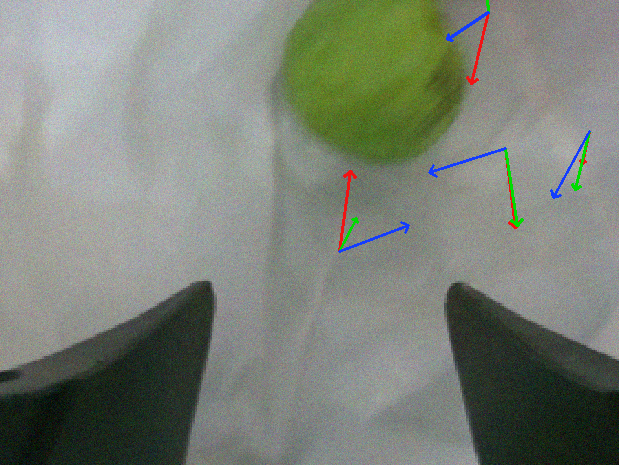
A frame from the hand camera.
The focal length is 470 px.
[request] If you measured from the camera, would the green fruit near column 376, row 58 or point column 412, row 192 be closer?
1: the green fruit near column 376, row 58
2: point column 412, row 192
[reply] 1
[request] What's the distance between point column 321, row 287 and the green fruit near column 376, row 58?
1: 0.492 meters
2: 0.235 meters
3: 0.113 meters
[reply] 3
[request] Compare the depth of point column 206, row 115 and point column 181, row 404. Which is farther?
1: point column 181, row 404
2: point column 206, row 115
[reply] 2
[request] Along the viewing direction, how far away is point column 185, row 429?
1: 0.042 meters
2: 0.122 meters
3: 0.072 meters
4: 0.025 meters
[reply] 2
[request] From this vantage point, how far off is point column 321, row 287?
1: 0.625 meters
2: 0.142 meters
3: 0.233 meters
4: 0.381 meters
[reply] 3
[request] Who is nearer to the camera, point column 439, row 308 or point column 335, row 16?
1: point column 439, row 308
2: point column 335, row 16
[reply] 2
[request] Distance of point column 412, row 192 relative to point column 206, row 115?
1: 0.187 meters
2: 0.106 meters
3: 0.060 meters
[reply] 2
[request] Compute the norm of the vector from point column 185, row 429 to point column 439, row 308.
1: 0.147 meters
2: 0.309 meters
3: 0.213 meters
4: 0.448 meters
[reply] 1
